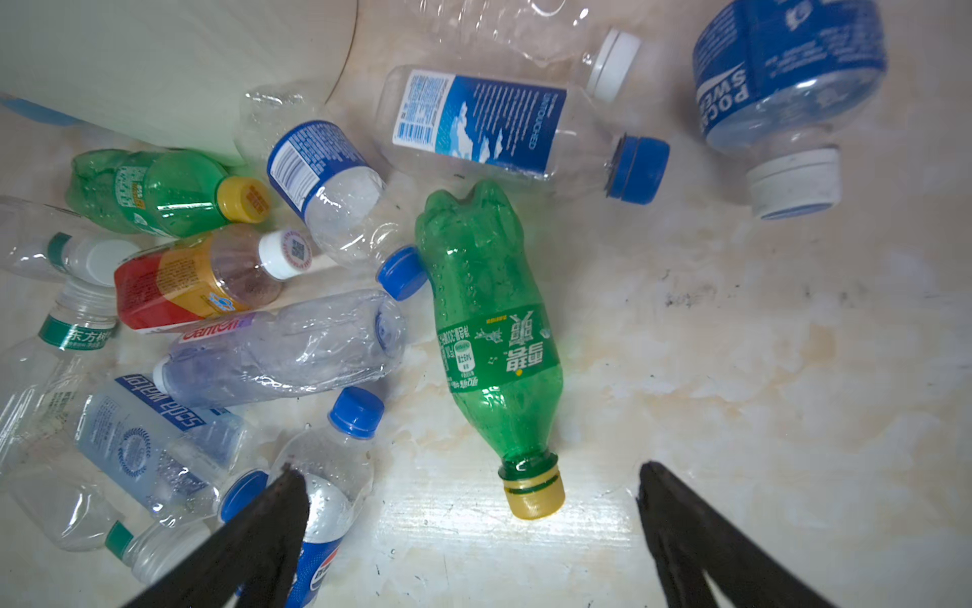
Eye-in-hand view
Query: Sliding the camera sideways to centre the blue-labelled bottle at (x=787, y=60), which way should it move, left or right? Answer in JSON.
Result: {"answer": "right"}
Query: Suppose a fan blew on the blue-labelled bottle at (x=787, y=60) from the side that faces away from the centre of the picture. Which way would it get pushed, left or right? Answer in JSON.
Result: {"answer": "left"}
